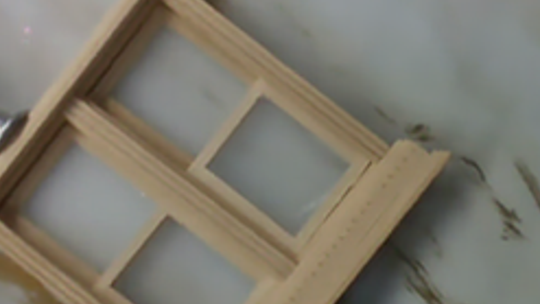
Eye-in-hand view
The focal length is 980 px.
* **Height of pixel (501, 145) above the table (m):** 0.000
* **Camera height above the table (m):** 0.424
